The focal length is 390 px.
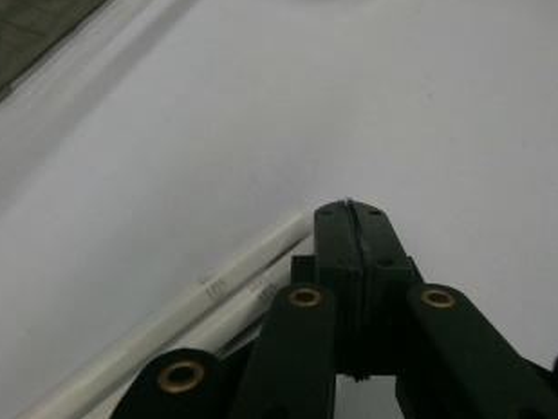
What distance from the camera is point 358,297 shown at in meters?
0.075

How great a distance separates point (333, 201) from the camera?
12.3cm

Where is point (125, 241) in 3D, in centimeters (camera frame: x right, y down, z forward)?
(-4.5, 0.9, 12.0)

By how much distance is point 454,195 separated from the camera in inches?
4.81

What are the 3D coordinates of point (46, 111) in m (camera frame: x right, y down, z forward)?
(-0.081, -0.034, 0.144)

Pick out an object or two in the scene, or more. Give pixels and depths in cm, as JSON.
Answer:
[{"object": "white chopsticks", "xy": [201, 306], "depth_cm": 9.7}]

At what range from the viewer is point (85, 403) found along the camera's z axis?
0.083 m

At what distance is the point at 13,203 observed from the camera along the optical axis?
0.127m

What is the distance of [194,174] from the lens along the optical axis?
0.130 metres

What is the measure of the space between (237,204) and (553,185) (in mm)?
104

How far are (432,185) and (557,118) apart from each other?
59 mm

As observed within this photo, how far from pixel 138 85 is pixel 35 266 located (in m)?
0.071

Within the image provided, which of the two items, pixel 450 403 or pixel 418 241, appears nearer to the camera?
pixel 450 403

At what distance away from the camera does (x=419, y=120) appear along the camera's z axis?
5.37 inches

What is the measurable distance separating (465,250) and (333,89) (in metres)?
0.074

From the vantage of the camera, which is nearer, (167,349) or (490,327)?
(490,327)

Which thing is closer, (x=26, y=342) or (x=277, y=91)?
(x=26, y=342)

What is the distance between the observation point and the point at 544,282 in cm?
10.8
